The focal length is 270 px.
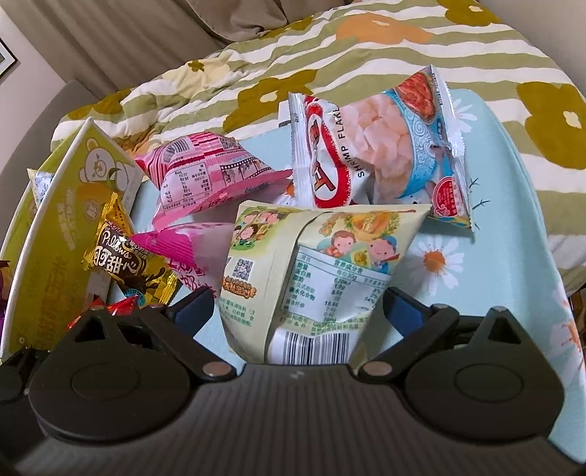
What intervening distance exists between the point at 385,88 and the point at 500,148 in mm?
355

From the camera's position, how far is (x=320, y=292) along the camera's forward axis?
3.89 inches

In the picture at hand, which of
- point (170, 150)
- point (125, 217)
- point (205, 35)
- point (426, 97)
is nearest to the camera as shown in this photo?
point (426, 97)

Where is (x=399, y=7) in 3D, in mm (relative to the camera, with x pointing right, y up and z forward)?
(348, 740, 645)

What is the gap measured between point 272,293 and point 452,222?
117mm

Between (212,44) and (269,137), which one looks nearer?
(269,137)

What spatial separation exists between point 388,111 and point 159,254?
160 mm

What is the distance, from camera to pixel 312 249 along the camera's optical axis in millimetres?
99

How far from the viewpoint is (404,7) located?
2.088 ft

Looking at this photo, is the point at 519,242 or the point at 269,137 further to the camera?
the point at 269,137

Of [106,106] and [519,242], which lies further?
[106,106]

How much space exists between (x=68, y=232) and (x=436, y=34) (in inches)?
35.08

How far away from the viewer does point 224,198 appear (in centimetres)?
19.7

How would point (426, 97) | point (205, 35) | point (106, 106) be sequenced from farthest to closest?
point (205, 35)
point (106, 106)
point (426, 97)

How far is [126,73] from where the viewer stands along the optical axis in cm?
113.7

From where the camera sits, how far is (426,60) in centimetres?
48.7

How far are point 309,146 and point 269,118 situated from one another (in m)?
0.469

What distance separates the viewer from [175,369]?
0.181ft

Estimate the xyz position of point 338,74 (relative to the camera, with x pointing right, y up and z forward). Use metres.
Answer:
(0.099, 0.351, 0.554)

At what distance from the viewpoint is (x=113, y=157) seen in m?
0.285

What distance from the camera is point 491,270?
137 mm

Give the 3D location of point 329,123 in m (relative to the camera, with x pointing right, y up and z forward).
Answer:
(0.019, 0.058, 0.144)

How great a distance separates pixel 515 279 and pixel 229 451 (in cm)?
16.9
